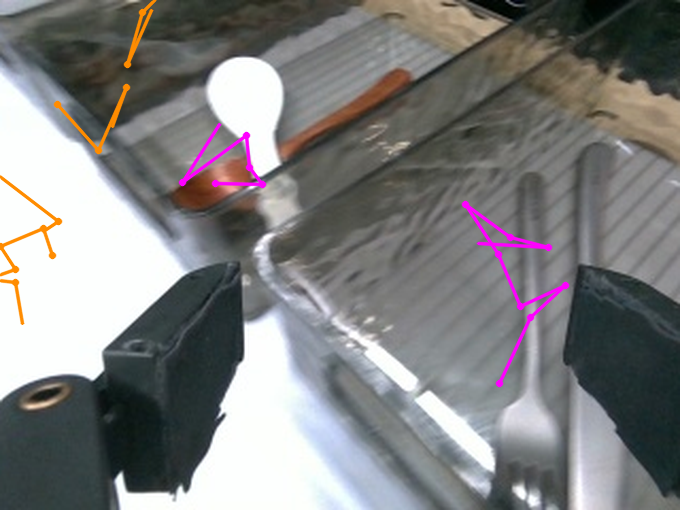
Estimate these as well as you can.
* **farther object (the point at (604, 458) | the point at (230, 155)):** The point at (230, 155)
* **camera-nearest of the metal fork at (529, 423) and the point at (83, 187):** The metal fork at (529, 423)
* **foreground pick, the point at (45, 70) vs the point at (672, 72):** The point at (45, 70)
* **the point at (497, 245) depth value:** 229mm
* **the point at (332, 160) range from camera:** 177mm
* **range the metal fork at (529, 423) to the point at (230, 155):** 212mm
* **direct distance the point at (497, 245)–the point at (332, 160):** 102mm
